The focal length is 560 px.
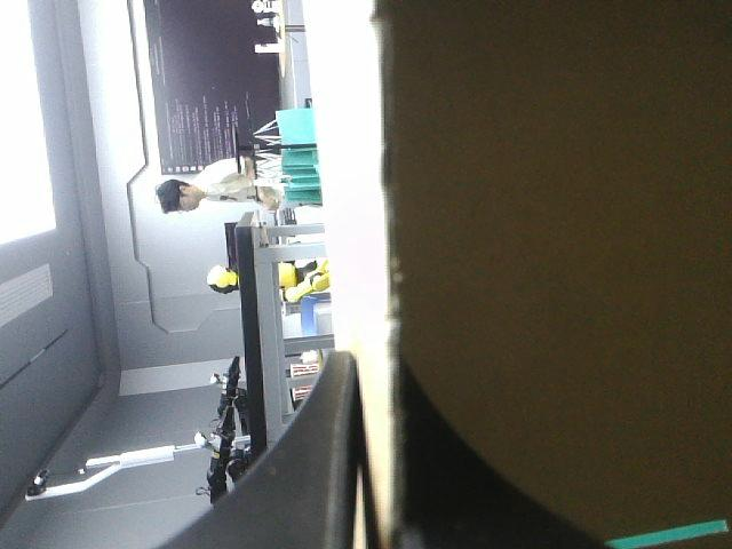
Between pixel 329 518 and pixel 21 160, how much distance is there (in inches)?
166.43

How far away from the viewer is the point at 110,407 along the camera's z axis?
14.088 feet

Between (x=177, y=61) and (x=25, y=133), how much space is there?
3.807 ft

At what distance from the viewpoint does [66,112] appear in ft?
13.863

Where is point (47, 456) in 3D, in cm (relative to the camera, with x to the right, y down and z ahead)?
(-200.1, 134.5, 364.3)

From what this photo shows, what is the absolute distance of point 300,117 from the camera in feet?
10.193

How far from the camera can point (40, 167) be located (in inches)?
151.49

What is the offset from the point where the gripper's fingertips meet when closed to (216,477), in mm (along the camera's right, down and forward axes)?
(-436, 663, 1589)

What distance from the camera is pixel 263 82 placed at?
4.295 meters

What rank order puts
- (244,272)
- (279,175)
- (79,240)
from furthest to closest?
1. (79,240)
2. (279,175)
3. (244,272)

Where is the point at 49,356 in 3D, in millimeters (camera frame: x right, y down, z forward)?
(-2043, 723, 3745)

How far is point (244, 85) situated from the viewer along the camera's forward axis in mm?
4287

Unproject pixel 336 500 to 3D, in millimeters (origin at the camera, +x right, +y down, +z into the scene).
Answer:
(-3, 30, 68)

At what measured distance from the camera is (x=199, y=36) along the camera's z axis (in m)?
4.215

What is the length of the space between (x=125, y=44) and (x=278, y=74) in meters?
1.128

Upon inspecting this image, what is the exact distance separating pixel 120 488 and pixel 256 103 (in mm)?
2803

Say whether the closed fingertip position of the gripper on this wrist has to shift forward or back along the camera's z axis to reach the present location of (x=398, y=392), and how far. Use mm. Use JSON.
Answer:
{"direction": "back", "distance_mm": 27}

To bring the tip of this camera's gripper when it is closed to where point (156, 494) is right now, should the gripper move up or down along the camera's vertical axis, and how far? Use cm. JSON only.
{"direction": "down", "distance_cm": 149.7}

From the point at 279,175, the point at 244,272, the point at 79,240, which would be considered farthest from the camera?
the point at 79,240

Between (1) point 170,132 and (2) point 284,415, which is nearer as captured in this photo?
(2) point 284,415

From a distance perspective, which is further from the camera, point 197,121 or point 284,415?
point 197,121

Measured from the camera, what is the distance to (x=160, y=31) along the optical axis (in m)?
4.189

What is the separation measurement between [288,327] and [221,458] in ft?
5.249

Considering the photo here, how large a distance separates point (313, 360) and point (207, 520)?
8.980 ft

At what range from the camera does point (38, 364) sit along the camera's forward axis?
362.3 centimetres

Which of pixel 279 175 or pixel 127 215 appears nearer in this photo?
pixel 279 175

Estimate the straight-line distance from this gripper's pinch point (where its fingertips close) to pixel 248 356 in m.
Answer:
1.485
